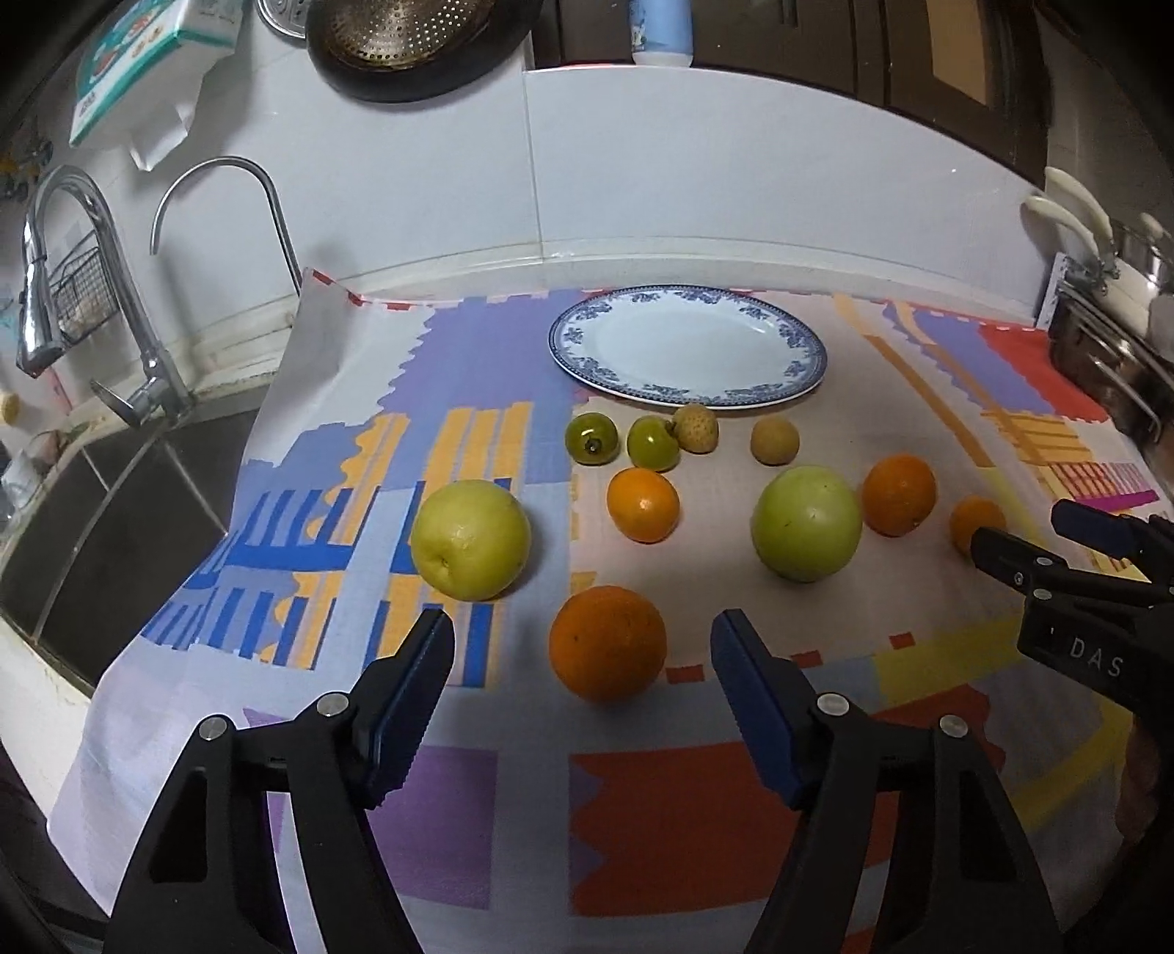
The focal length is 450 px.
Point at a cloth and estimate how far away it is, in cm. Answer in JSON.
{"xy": [660, 807], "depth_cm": 12.3}
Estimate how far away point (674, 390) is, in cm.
27.6
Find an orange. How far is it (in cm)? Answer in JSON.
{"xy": [607, 652], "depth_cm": 13.4}
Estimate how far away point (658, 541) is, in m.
0.204
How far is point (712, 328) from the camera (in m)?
0.355
